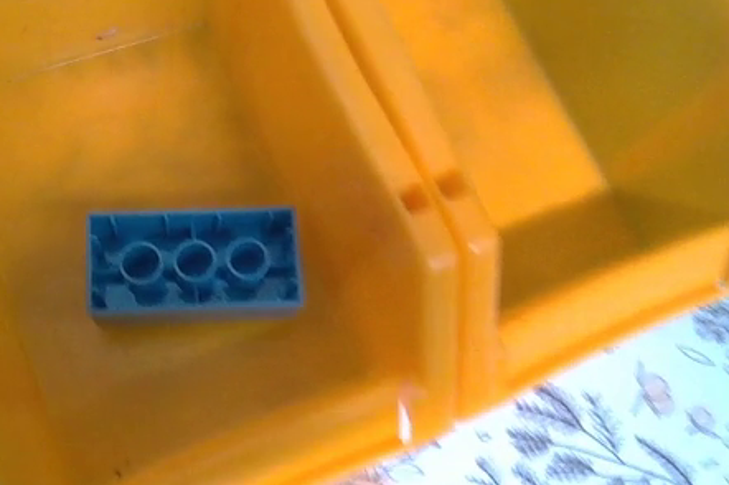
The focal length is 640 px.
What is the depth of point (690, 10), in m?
0.192
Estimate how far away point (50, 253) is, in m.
0.211
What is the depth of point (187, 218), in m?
0.199
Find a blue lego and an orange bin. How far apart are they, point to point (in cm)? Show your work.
Blue lego: at (165, 264), depth ≈ 19.8 cm
Orange bin: at (23, 71), depth ≈ 21.9 cm
Gap in the image plane ≈ 8.6 cm
Depth gap = 21.9 − 19.8 = 2.1 cm
Straight-line distance = √(gap in the image plane² + depth gap²) = √(8.6² + 2.1²) = 8.9 cm
